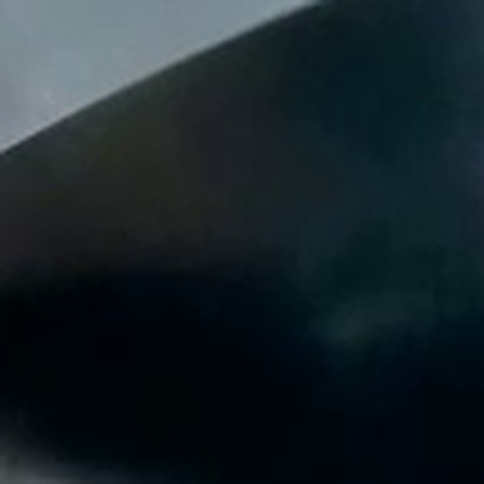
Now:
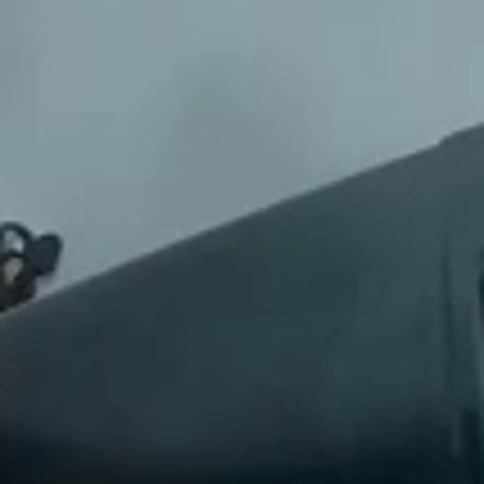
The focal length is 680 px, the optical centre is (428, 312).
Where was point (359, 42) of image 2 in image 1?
out of view
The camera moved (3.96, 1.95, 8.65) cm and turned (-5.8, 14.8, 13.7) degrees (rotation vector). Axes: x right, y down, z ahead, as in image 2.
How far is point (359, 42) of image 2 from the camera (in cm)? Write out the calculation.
Match in image 1: out of view, so can't triangulate
Depth by eye: about 47.9 cm
